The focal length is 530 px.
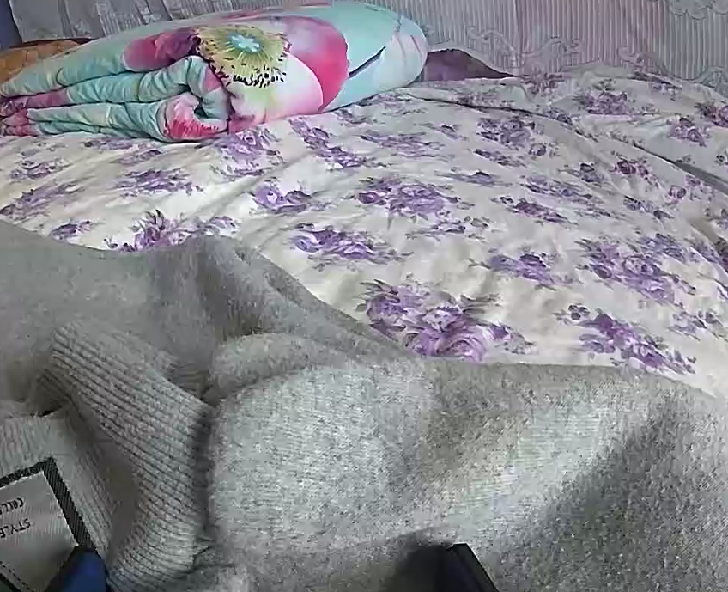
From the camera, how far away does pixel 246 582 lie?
0.314ft

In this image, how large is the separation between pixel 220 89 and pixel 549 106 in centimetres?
38.3

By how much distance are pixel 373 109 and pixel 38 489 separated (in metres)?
0.586

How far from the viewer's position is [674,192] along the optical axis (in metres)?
0.477

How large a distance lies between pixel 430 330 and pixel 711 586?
15.5cm

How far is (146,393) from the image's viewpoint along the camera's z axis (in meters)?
0.109

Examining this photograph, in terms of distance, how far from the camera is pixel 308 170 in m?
0.398

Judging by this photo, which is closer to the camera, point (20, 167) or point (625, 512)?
point (625, 512)

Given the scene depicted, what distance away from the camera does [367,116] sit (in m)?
0.589

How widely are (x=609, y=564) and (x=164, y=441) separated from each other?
105 mm

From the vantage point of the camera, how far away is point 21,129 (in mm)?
563

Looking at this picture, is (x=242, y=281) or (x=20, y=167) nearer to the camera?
(x=242, y=281)

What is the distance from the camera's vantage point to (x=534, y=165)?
0.513 metres

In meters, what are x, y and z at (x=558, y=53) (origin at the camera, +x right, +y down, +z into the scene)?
(0.279, -0.349, 0.655)

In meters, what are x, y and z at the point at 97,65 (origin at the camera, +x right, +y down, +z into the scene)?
(-0.267, -0.265, 0.484)

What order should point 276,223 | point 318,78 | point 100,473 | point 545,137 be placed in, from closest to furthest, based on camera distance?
point 100,473 < point 276,223 < point 318,78 < point 545,137

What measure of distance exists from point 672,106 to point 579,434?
60.0cm

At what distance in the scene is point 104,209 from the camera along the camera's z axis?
0.991 feet

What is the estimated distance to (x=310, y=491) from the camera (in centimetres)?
10.3

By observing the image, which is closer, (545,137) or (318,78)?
(318,78)

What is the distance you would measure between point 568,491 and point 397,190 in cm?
29.5

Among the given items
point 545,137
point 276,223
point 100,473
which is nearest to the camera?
point 100,473

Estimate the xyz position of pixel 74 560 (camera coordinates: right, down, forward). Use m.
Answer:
(-0.056, 0.050, 0.081)
